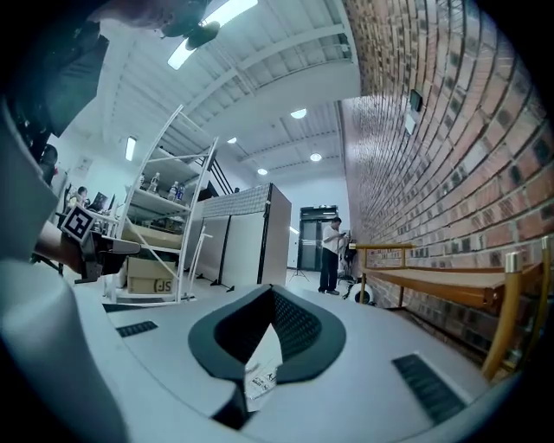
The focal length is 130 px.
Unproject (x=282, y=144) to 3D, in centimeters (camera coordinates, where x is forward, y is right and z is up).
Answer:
(577.8, 48.5, 360.5)

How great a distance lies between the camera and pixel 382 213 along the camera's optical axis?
118.9 cm

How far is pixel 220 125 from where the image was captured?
183.8cm

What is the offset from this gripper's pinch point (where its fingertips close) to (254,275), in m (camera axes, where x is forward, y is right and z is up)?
(1.640, -0.254, -0.747)

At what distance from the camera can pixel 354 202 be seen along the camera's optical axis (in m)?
3.429

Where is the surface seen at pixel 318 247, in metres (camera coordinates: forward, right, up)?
(5.678, 2.066, -1.280)

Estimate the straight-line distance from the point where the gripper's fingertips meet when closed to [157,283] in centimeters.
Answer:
130.8

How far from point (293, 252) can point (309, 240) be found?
3.033 feet

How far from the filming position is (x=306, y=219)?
6256 mm

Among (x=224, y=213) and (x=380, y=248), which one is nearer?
(x=380, y=248)

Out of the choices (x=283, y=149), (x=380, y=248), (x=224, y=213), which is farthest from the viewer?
(x=283, y=149)

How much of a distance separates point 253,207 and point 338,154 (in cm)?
599.8

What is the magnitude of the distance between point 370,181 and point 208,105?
2.819m

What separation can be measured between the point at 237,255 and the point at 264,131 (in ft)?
17.598

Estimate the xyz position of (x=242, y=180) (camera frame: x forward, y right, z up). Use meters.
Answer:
(6.977, -1.645, 2.132)

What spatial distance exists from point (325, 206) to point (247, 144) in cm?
486.6

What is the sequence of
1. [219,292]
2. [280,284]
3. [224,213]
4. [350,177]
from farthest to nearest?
[350,177] → [224,213] → [280,284] → [219,292]

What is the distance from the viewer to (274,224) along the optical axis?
6.789 ft

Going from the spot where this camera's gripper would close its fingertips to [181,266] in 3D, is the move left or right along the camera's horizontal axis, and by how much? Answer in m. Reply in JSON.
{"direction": "left", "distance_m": 0.828}

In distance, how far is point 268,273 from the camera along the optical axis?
1.850m

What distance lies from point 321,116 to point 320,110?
28.1 centimetres

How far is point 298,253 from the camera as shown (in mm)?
5877

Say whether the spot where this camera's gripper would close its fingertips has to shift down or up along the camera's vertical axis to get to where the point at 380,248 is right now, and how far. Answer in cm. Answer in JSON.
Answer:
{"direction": "down", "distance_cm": 10.3}

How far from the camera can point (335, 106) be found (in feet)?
10.964

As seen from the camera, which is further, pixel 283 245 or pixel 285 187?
pixel 285 187

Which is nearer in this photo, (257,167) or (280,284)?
(280,284)

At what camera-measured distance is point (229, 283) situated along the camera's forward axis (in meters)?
1.971
